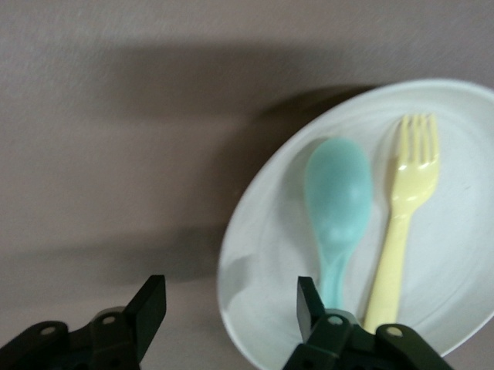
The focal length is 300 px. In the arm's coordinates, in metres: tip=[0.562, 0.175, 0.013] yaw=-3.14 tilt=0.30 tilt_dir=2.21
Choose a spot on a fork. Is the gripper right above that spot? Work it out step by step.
Fork: pixel (417, 166)
Going straight down, the gripper lands at: (229, 297)
Error right in the image ≈ 0.106 m
Error up in the image ≈ 0.070 m
Image right, in the arm's axes = (cos(yaw), sin(yaw)) = (cos(-3.14), sin(-3.14)) = (-1.000, -0.002)
Image up, in the arm's axes = (-sin(yaw), cos(yaw)) = (0.002, -1.000)
Move = error right × image right + error up × image up = 0.106 × (-1.000, -0.002) + 0.070 × (0.002, -1.000) = (-0.106, -0.070) m
Target = tip + move = (0.562, 0.175) + (-0.106, -0.070) = (0.456, 0.105) m
Length of the move = √((-0.106)² + (-0.070)²) = 0.127 m
Lined up (within 0.02 m)? 0.127 ≥ 0.02, so no
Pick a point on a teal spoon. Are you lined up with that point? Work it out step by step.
Teal spoon: pixel (338, 177)
Going straight down, the gripper lands at: (229, 297)
Error right in the image ≈ 0.056 m
Error up in the image ≈ 0.069 m
Image right, in the arm's axes = (cos(yaw), sin(yaw)) = (cos(-3.14), sin(-3.14)) = (-1.000, -0.002)
Image up, in the arm's axes = (-sin(yaw), cos(yaw)) = (0.002, -1.000)
Move = error right × image right + error up × image up = 0.056 × (-1.000, -0.002) + 0.069 × (0.002, -1.000) = (-0.056, -0.069) m
Target = tip + move = (0.562, 0.175) + (-0.056, -0.069) = (0.506, 0.106) m
Length of the move = √((-0.056)² + (-0.069)²) = 0.089 m
Lined up (within 0.02 m)? 0.089 ≥ 0.02, so no
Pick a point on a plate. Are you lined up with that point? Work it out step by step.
Plate: pixel (446, 302)
Going straight down, the gripper lands at: (229, 297)
Error right in the image ≈ 0.153 m
Error up in the image ≈ -0.034 m
Image right, in the arm's axes = (cos(yaw), sin(yaw)) = (cos(-3.14), sin(-3.14)) = (-1.000, -0.002)
Image up, in the arm's axes = (-sin(yaw), cos(yaw)) = (0.002, -1.000)
Move = error right × image right + error up × image up = 0.153 × (-1.000, -0.002) + (-0.034) × (0.002, -1.000) = (-0.153, 0.034) m
Target = tip + move = (0.562, 0.175) + (-0.153, 0.034) = (0.409, 0.209) m
Length of the move = √((-0.153)² + 0.034²) = 0.157 m
Lined up (within 0.02 m)? 0.157 ≥ 0.02, so no
